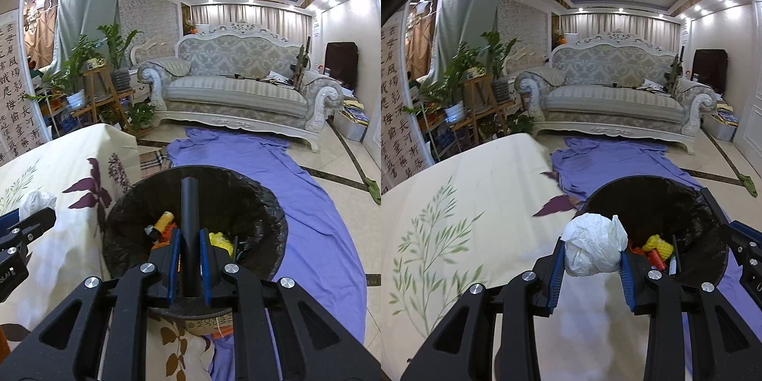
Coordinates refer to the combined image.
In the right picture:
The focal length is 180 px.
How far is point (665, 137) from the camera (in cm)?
150.0
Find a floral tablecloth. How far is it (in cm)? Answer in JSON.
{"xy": [450, 205], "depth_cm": 21.0}
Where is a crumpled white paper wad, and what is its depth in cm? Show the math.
Location: (594, 245)
Opposite edges: (564, 248), (627, 238)
Size in the image = sqrt((627 - 564)^2 + (248 - 238)^2) = 64 px
Physical size: about 3.8 cm
Depth = focal length * physical size / size in the image = 180 * 3.8 / 64 = 10.7 cm
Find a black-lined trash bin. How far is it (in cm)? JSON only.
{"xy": [659, 205], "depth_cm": 37.8}
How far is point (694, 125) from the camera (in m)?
1.349
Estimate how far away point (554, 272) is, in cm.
8.1
